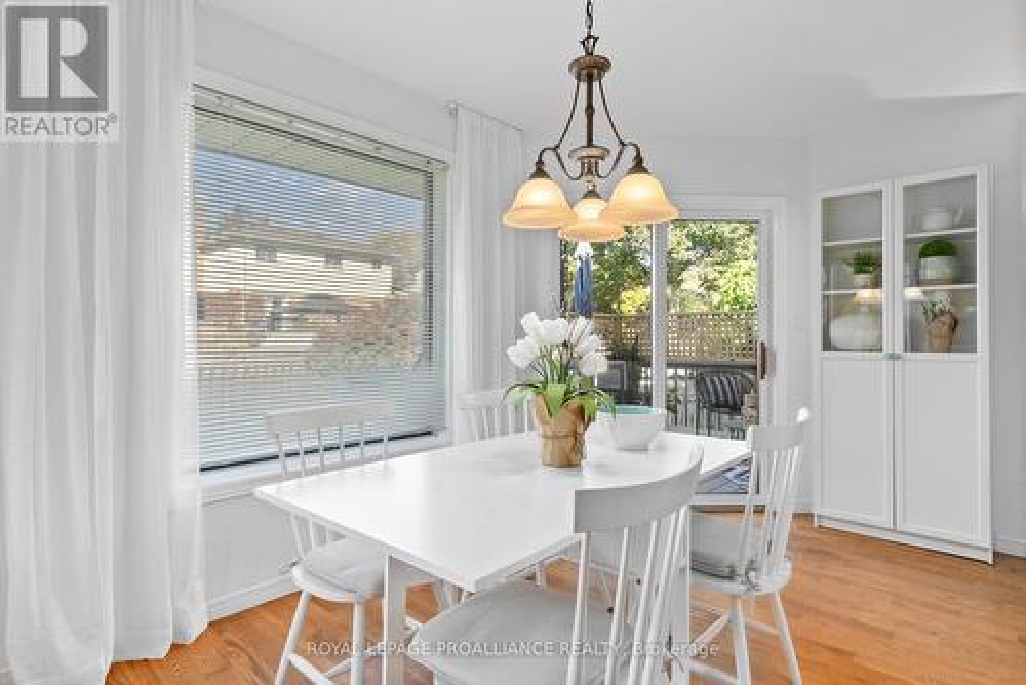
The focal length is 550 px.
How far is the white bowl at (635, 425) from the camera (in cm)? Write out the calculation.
Endpoints: (597, 423), (665, 426)
Physical span ≈ 25.2 cm
Span in pixels = √((665 - 597)² + (426 - 423)²) = 68 px
Depth = focal length · physical span / span in pixels = 550 · 25.2 / 68 = 203.8 cm
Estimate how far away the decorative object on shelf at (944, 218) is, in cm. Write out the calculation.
Endpoints: (920, 218), (963, 218)
Physical span ≈ 25.1 cm
Span in pixels = 963 - 920 = 43 px
Depth = focal length · physical span / span in pixels = 550 · 25.1 / 43 = 321.0 cm
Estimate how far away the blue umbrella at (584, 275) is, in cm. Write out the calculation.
Endpoints: (584, 241), (583, 316)
Physical span ≈ 34.7 cm
Span in pixels = √((584 - 583)² + (316 - 241)²) = 75 px
Depth = focal length · physical span / span in pixels = 550 · 34.7 / 75 = 254.5 cm
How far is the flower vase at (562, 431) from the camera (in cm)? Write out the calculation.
Endpoints: (539, 395), (550, 467)
Physical span ≈ 23.9 cm
Span in pixels = √((550 - 539)² + (467 - 395)²) = 73 px
Depth = focal length · physical span / span in pixels = 550 · 23.9 / 73 = 180.1 cm
